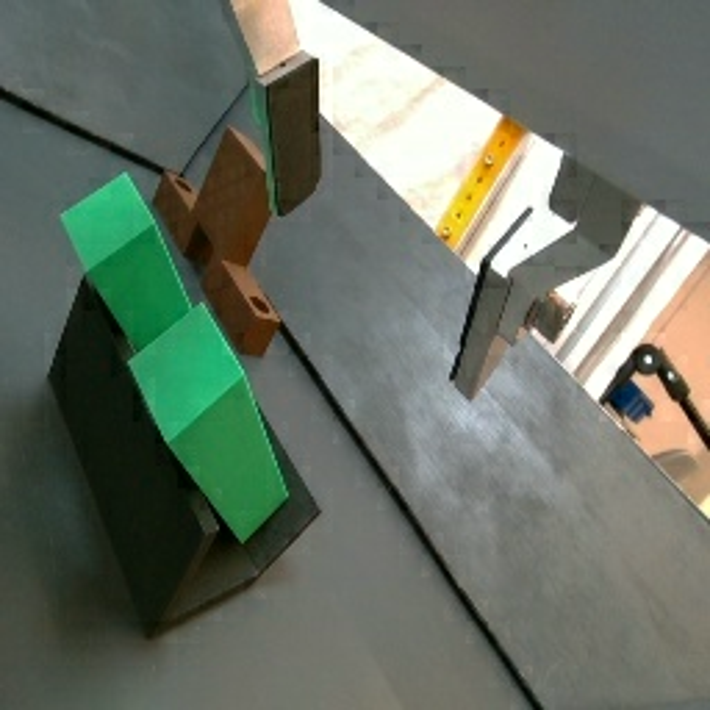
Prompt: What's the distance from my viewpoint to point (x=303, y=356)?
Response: ~43.1 centimeters.

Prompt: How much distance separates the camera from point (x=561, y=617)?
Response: ~33.1 centimeters.

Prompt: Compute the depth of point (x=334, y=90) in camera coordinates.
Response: ~62.3 centimeters.

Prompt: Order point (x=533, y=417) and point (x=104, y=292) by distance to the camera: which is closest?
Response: Point (x=104, y=292).

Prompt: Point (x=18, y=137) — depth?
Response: ~35.3 centimeters.

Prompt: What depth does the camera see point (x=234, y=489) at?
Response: ~18.4 centimeters.

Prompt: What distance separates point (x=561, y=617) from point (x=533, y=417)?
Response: ~13.1 centimeters.

